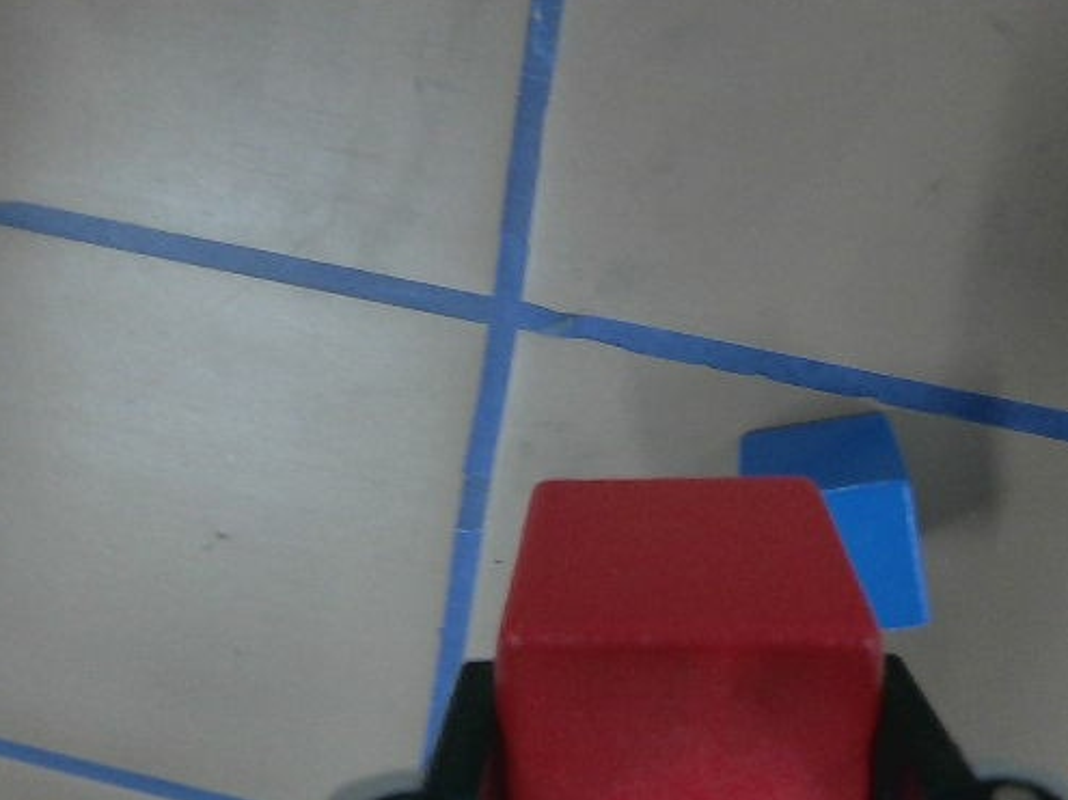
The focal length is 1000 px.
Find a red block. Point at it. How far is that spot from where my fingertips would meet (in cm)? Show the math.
Where the fingertips would meet: at (678, 715), depth ≈ 16.0 cm
Red block: at (689, 684), depth ≈ 13.2 cm
Forward = object depth − fingertip depth = 13.2 − 16.0 = -2.8 cm
Right of the fingertips ≈ -0.1 cm
Down from the fingertips ≈ -1.4 cm
Straight-line distance = √(forward² + right² + down²) = √((-2.8)² + (-0.1)² + (-1.4)²) = 3.1 cm
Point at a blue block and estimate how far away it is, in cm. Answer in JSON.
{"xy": [851, 458], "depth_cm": 29.9}
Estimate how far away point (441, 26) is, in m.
0.303
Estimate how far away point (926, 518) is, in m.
0.336
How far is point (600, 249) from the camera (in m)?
0.320
